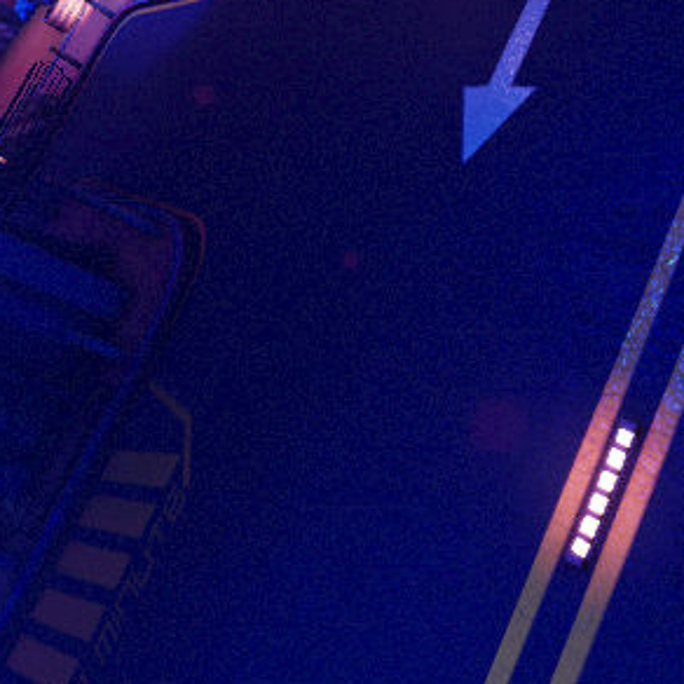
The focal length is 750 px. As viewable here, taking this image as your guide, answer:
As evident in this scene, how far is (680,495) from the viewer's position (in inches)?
241

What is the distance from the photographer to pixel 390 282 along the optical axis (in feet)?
29.7

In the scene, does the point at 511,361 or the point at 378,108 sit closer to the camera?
the point at 511,361

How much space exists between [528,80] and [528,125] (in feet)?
2.13

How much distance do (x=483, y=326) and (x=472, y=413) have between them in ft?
2.89

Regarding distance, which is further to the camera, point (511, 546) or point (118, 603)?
point (118, 603)

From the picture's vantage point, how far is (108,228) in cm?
1523

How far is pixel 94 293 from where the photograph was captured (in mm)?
12932

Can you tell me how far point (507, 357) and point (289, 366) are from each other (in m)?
3.22

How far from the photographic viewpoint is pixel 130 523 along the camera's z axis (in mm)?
11141

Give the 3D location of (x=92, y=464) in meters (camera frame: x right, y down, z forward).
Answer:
(-4.02, 1.86, 12.38)

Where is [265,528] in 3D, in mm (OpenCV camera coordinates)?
(-904, 2022, 9151)

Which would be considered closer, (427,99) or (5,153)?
(427,99)

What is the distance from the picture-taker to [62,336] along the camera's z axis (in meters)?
13.0

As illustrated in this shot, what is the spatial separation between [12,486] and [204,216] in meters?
5.60

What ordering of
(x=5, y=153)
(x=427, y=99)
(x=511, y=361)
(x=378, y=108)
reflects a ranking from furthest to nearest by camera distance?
1. (x=5, y=153)
2. (x=378, y=108)
3. (x=427, y=99)
4. (x=511, y=361)

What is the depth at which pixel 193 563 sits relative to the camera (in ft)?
32.3

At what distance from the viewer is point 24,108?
2155cm

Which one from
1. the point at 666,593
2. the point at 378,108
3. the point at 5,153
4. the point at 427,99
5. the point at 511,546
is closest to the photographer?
the point at 666,593

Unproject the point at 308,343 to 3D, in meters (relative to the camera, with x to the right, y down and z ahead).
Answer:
(-0.45, -0.06, 9.73)

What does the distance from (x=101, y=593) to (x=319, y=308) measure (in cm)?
505

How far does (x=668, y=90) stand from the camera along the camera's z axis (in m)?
7.19

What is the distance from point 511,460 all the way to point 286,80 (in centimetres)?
814
